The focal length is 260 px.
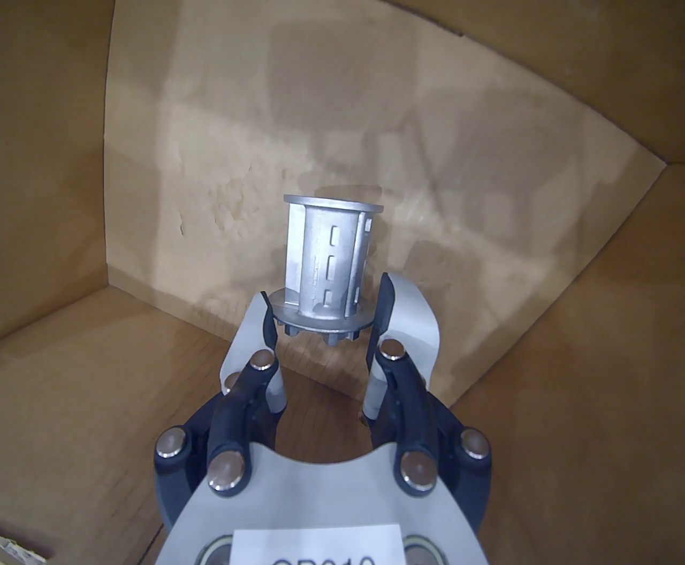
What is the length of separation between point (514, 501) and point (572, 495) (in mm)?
30

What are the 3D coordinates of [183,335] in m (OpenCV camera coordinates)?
(-0.115, 0.042, 0.192)

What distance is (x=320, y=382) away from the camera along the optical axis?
20.2cm

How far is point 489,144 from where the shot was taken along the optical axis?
11.7cm

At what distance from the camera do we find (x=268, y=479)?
0.183 ft

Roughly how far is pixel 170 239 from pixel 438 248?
0.565ft

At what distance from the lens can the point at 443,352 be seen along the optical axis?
0.17 metres

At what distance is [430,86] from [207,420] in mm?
156

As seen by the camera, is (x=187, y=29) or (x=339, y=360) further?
(x=339, y=360)

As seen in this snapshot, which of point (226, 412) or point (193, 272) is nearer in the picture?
point (226, 412)

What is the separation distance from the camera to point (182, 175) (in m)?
0.15

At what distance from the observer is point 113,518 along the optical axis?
0.335 ft

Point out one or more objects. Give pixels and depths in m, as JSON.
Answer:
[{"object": "box", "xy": [96, 385], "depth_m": 0.142}]

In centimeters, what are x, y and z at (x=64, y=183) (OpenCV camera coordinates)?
(-16.2, -5.8, 14.2)

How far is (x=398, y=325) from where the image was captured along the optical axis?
94 mm

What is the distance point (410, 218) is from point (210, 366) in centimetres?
16.5

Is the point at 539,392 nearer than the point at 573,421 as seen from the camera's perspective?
No

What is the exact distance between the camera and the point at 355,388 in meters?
0.20
